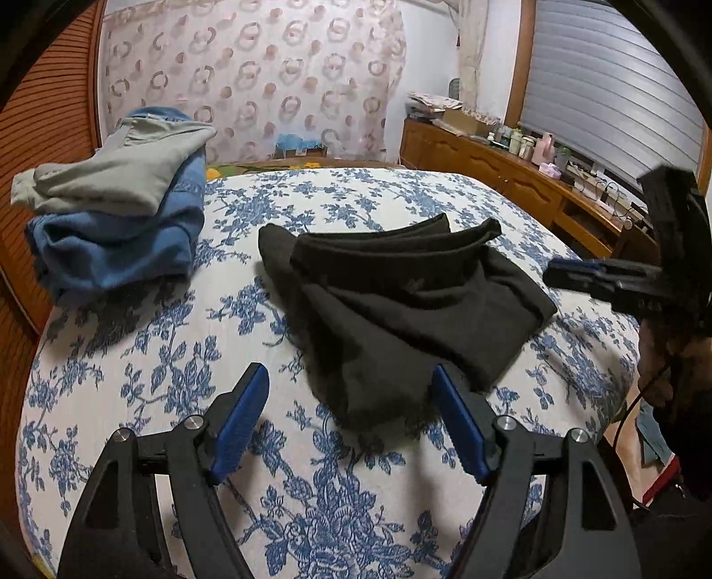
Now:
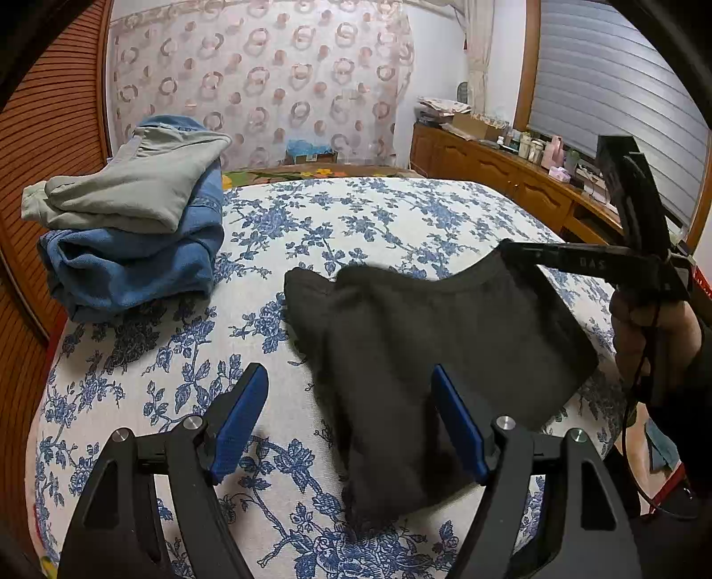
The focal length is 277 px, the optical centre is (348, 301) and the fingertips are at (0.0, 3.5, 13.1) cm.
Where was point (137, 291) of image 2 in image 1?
[118, 273]
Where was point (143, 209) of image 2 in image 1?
[125, 193]
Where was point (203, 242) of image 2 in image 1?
[183, 225]
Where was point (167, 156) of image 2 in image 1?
[153, 145]
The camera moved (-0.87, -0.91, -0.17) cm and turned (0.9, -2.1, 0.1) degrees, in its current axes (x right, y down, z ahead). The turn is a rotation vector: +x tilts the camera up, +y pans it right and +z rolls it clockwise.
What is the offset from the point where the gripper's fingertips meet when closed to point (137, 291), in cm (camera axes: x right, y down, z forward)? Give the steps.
Match in image 1: (118, 273)
Lens distortion: too large to triangulate
Estimated depth ≈ 13.6 cm
Right of the camera ≈ -13.3 cm
Down from the camera ≈ -0.6 cm
From the fingertips = (right, down, depth) − fingertips = (-13.3, -0.6, 13.6) − (0.0, 3.5, 13.1) = (-13.3, -4.1, 0.5) cm
If I closed now, would that point be between the fingertips? no
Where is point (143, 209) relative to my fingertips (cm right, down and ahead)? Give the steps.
Match in image 1: (125, 193)
Lens distortion: too large to triangulate
Estimated depth ≈ 12.2 cm
Right of the camera ≈ -12.0 cm
Down from the camera ≈ -5.3 cm
From the fingertips = (right, down, depth) − fingertips = (-12.0, -5.3, 12.2) − (0.0, 3.5, 13.1) = (-12.0, -8.8, -0.9) cm
If I closed now, would that point be between the fingertips? no
